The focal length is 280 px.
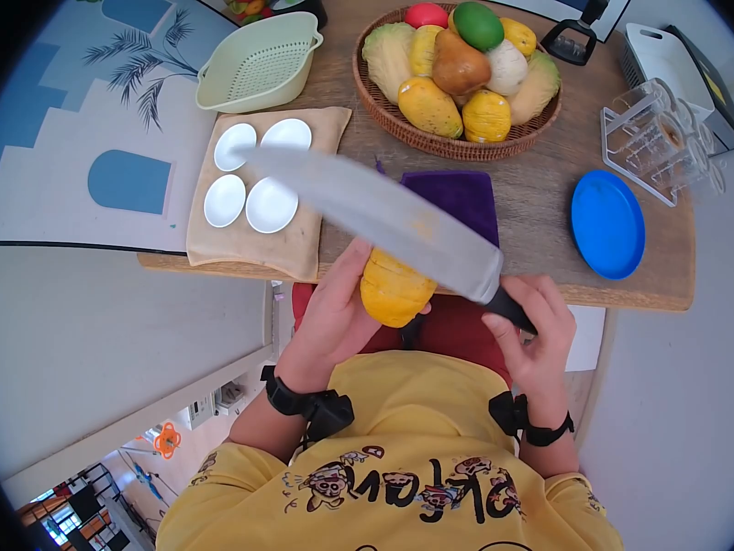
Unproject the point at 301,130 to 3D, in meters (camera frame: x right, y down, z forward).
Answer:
(-0.101, -0.218, 0.378)

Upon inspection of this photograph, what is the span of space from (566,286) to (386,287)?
33.7cm

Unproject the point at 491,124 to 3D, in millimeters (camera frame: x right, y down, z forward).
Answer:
(155, -197, 299)

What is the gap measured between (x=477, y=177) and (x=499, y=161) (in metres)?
0.061

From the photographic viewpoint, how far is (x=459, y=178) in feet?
1.182

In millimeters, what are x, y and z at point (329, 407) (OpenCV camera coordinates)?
(-37, 126, 248)

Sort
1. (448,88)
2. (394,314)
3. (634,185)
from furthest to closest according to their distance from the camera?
(634,185)
(448,88)
(394,314)

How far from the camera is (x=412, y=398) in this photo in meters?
0.325

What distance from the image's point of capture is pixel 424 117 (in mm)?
306

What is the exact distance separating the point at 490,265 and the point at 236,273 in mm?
389

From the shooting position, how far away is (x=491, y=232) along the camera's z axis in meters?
0.367

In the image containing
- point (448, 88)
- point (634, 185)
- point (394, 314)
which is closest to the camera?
point (394, 314)

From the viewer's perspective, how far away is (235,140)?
15.77 inches

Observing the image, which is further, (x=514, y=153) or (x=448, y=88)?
(x=514, y=153)

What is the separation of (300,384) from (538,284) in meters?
0.238

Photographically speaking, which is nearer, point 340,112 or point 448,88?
point 448,88

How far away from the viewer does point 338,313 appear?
0.222 meters

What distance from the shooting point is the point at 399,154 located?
394mm

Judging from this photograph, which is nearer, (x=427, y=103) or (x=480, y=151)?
(x=427, y=103)

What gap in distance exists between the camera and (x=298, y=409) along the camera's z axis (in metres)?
0.265

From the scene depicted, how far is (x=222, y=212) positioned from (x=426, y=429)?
426 millimetres

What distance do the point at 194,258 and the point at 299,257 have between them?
0.213 m

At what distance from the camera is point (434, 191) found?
37.1 cm
